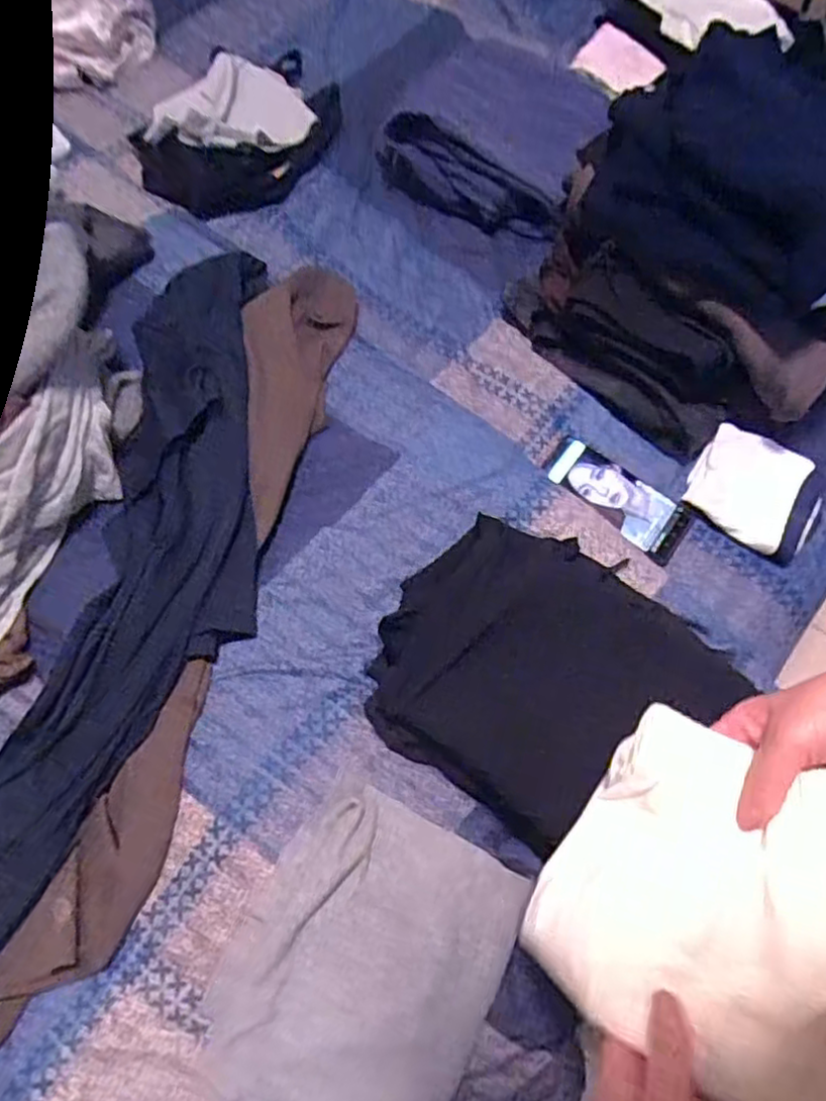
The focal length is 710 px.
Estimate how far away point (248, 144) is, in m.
0.91
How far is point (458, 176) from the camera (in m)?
0.89
